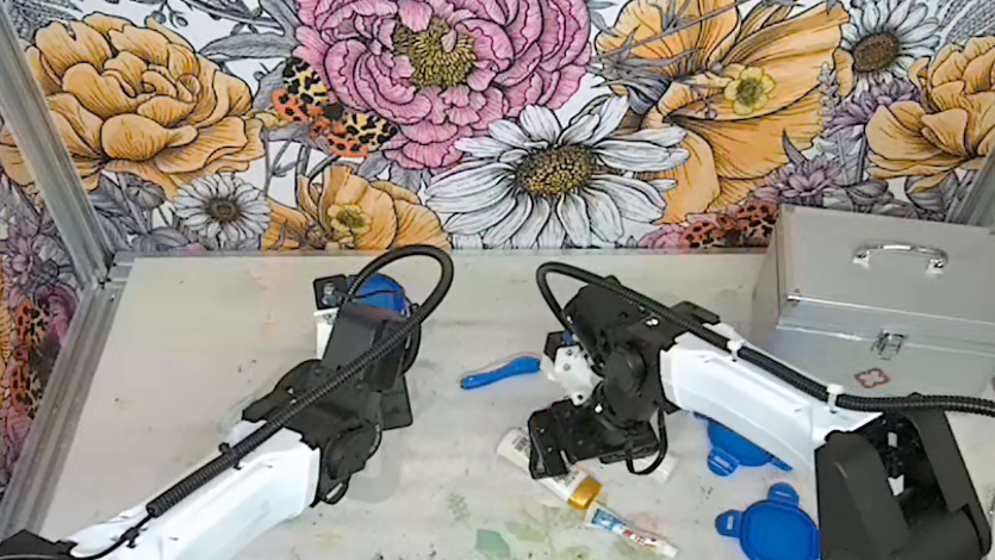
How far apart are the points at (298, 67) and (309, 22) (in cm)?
6.2
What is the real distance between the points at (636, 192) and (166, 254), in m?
0.655
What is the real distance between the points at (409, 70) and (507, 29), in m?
0.126
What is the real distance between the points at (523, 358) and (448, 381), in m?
0.098
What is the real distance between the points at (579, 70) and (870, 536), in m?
0.676
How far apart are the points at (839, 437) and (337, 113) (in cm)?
74.5
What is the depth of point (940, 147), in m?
1.151
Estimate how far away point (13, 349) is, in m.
1.081
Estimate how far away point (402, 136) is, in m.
1.129
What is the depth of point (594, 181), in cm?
118.6
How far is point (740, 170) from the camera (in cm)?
117.5
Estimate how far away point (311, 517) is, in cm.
98.4
